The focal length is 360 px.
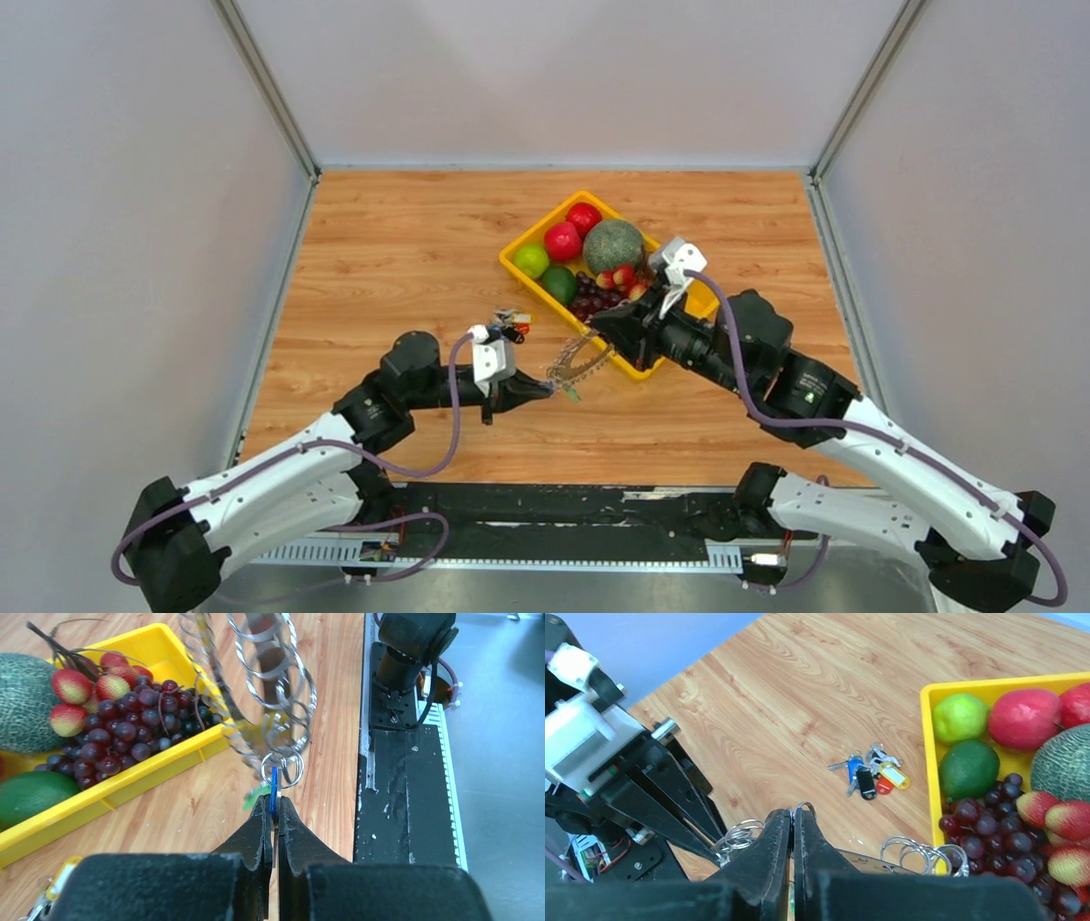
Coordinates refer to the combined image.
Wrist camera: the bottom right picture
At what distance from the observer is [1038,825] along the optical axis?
1.196ft

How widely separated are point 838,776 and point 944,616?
0.377 meters

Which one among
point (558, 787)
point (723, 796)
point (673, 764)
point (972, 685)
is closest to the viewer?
point (673, 764)

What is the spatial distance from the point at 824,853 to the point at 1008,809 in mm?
382

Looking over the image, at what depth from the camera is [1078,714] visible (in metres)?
0.436

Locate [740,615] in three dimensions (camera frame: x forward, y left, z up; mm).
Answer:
(791, 175, 342)

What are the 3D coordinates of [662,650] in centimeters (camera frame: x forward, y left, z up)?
(72.2, 32.5, 24.4)

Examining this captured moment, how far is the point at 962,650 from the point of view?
0.614m

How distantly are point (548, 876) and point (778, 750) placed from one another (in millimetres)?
412

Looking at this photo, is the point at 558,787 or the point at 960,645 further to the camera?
the point at 960,645

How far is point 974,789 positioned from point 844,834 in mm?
168

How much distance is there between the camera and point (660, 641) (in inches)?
27.90

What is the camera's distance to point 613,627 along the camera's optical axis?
0.636 metres

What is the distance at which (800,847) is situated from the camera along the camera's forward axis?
0.099 m

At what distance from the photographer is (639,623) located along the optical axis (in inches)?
26.04

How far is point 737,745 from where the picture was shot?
58.9 cm

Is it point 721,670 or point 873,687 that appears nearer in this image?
point 873,687
